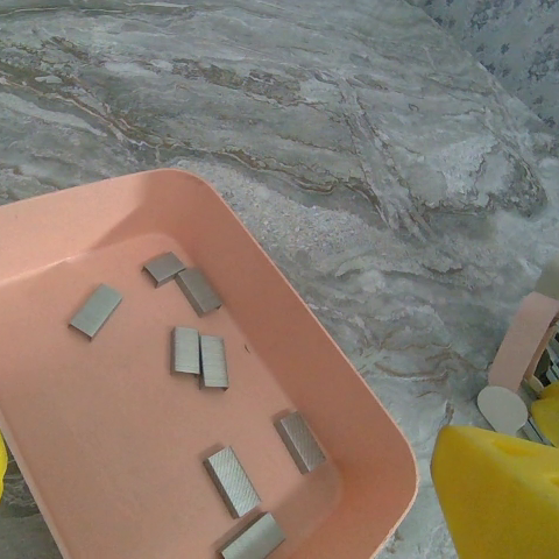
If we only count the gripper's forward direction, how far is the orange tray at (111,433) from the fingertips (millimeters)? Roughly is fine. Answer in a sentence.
Ignoring sideways offset, the orange tray is ahead of the fingertips along the gripper's axis by 74 millimetres.
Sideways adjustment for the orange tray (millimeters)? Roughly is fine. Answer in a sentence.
To line the gripper up with the orange tray, it needs to move 44 millimetres to the left.
